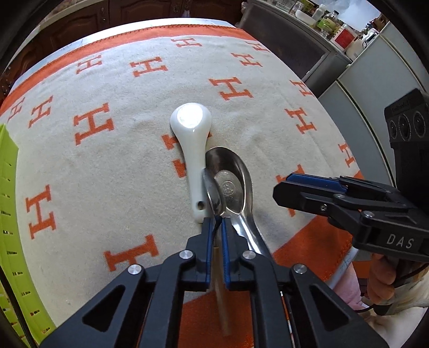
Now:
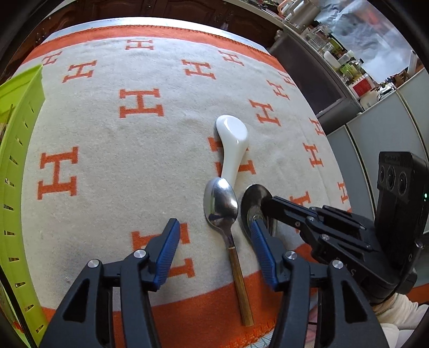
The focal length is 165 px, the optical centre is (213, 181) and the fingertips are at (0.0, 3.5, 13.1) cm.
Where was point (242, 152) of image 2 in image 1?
[203, 141]
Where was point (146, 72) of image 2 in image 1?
[96, 89]
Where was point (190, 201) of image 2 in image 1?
[151, 211]
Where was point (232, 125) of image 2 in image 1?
[184, 114]
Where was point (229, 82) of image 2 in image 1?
[184, 68]
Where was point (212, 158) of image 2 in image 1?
[169, 157]
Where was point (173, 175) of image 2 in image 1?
[130, 188]
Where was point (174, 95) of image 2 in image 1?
[123, 103]
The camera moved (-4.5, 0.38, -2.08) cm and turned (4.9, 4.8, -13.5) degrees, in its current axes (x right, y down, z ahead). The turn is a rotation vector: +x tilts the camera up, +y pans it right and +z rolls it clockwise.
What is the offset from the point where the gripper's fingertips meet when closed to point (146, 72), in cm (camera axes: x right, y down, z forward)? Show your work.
Same point in image 1: (96, 89)
Lens distortion: too large to triangulate
Estimated depth ≈ 16.3 cm
Right of the camera ≈ -8.5 cm
Down from the camera ≈ -13.8 cm
Offset = (right, down, depth) - fingertips = (-8.5, -13.8, 16.3) - (0.0, 3.5, 13.1) = (-8.5, -17.3, 3.2) cm
Is that point where the fingertips would close? no
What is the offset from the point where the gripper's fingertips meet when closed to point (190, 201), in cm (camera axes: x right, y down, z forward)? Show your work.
Same point in image 1: (151, 211)
Lens distortion: small
With the camera's turn undone = (151, 211) rotated by (-4.9, -4.8, 13.5) degrees = (126, 209)
Parallax in x = 126 - 190 = -64 px
Pixels from centre = 126 - 213 = -87 px
Depth = (focal length × move right - pixels from centre × move ahead) / parallax = (165 × (-4.5) - (-87) × (-2.08)) / (-64) = (-742.5 - 180.96) / (-64) = -923.46 / (-64) = 14.4 cm
Right of the camera = (x - centre x) × depth / focal length = (190 - 213) × 14.4 / 165 = -2.0 cm
Down from the camera = (y - centre y) × depth / focal length = (201 - 181) × 14.4 / 165 = 1.7 cm
Offset = (right, down, depth) - fingertips = (-2.0, 1.7, 14.4) - (0.0, 3.5, 13.1) = (-2.0, -1.8, 1.3) cm
Is that point where the fingertips would close? no
